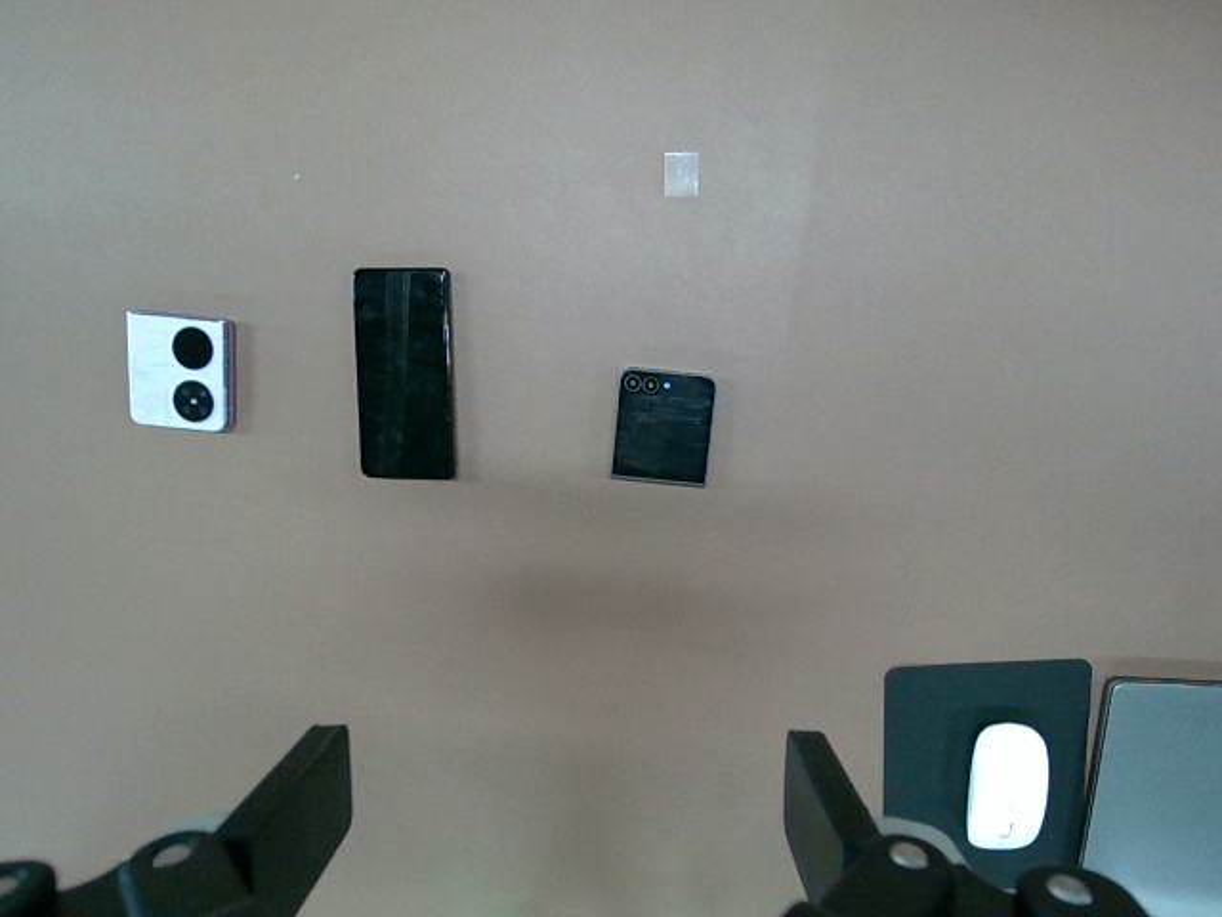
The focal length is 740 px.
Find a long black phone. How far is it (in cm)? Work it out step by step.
Location: (401, 373)
Edge pixels: (401, 268), (408, 478)
Size in pixels = √((408 − 401)² + (478 − 268)²) = 210 px
Real size ≈ 15.6 cm
Distance from the camera = focal length × real size / size in pixels = 740 × 15.6 / 210 = 55.0 cm
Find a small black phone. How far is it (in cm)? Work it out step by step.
Location: (663, 426)
Edge pixels: (658, 483), (669, 372)
Size in pixels = √((669 − 658)² + (483 − 372)²) = 112 px
Real size ≈ 8.3 cm
Distance from the camera = focal length × real size / size in pixels = 740 × 8.3 / 112 = 54.8 cm
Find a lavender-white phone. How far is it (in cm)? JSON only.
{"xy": [182, 369], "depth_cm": 55.4}
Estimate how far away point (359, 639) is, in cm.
60.1
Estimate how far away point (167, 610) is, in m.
0.604
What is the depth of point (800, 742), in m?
0.145
